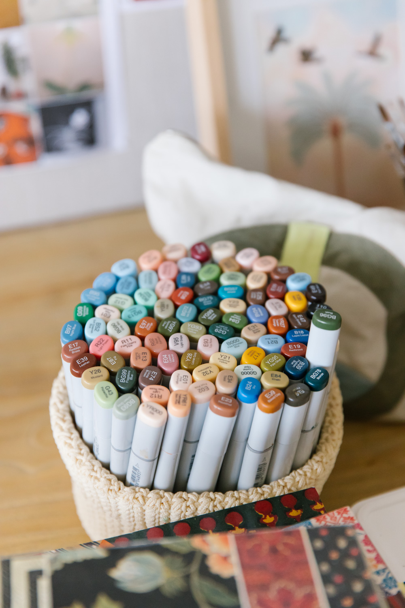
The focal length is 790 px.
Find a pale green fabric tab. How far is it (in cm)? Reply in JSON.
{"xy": [305, 247], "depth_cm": 61.0}
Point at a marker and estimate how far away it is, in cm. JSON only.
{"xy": [239, 434], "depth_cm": 47.3}
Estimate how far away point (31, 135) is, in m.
0.791
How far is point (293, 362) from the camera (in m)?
0.468
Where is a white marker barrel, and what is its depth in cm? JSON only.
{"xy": [172, 440], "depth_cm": 46.0}
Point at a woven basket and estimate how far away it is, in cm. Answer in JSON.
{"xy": [163, 506], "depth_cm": 47.2}
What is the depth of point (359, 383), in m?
0.603
